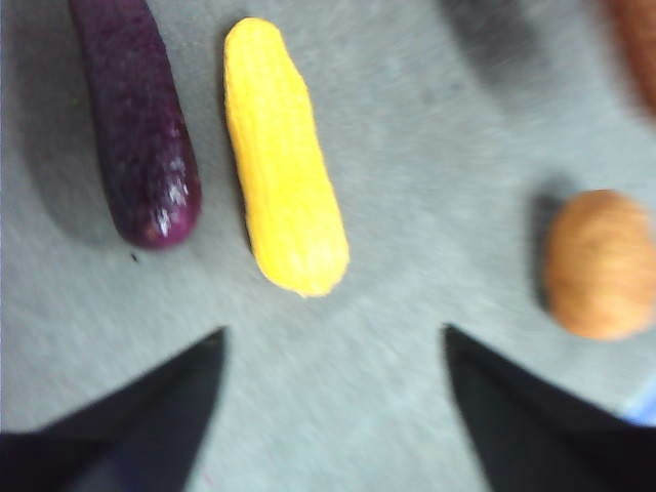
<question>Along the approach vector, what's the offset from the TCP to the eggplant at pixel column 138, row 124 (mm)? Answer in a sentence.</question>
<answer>For the fingertips to be even with the eggplant at pixel column 138, row 124, the arm must advance 93 mm.</answer>
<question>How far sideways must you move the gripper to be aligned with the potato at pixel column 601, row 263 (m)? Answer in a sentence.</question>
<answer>The left-right offset of the potato at pixel column 601, row 263 with respect to the end effector is 0.154 m right.</answer>
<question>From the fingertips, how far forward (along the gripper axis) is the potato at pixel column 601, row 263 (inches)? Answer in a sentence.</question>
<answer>Measured along the approach axis, the fingertips are short of the potato at pixel column 601, row 263 by 5.4 in.</answer>
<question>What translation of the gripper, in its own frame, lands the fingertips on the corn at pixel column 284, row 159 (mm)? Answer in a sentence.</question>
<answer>Using the gripper's own axes, the move from the fingertips to the corn at pixel column 284, row 159 is 25 mm left, 33 mm up and 108 mm forward.</answer>
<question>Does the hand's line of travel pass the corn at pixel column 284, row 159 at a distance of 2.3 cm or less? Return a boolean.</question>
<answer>false</answer>
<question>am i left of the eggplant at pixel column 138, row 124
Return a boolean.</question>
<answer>false</answer>
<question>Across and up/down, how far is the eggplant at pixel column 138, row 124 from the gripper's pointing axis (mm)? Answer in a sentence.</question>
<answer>The sideways and vertical offset from the gripper's axis to the eggplant at pixel column 138, row 124 is 85 mm left and 50 mm up.</answer>
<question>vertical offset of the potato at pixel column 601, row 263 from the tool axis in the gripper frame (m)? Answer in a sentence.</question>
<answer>The up/down move of the end effector in its own frame that lines it up with the potato at pixel column 601, row 263 is 0.033 m down.</answer>
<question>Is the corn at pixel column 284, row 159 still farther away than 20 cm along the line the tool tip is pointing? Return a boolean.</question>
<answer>false</answer>
